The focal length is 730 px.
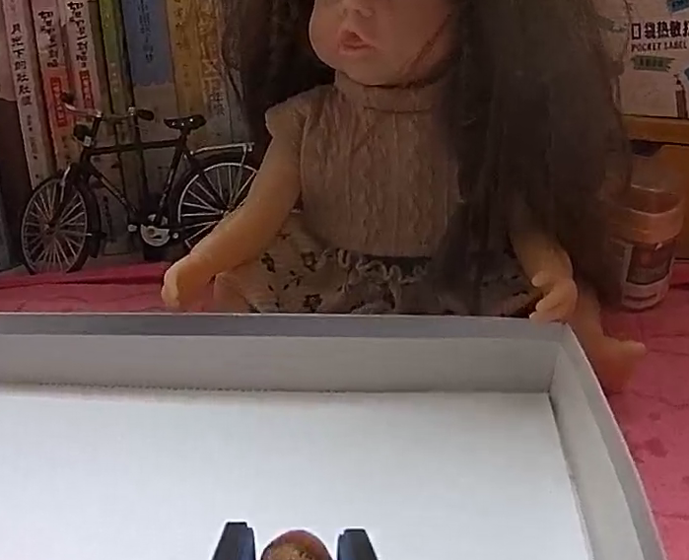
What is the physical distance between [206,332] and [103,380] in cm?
5.3

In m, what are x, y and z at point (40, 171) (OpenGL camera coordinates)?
(-0.189, 0.072, -0.432)

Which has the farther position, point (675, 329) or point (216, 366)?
point (675, 329)

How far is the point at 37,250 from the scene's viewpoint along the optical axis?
43.1 centimetres

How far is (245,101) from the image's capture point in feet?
1.199

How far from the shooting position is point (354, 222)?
1.124 feet

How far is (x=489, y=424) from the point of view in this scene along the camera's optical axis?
27.4 cm

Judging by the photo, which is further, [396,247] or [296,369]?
[396,247]

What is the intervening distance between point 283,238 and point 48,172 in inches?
6.93

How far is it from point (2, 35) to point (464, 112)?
0.289 metres

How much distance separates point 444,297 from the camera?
13.24 inches

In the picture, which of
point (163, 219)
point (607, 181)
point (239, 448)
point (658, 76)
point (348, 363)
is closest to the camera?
point (239, 448)

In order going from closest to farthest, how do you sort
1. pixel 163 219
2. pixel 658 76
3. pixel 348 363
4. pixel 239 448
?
pixel 239 448 < pixel 348 363 < pixel 658 76 < pixel 163 219

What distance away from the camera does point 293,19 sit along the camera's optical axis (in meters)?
0.322

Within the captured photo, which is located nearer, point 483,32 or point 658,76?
point 483,32

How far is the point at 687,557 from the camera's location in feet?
0.692

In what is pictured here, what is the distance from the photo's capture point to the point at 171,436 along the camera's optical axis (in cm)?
27.3

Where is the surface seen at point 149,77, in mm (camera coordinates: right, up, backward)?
(-117, 126, -430)

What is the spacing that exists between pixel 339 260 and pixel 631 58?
202 mm

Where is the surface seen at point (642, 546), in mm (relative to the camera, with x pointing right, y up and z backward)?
(82, -70, -179)

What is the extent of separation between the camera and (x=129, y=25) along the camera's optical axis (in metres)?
0.418

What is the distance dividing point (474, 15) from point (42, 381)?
9.53 inches

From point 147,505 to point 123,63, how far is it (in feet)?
0.952
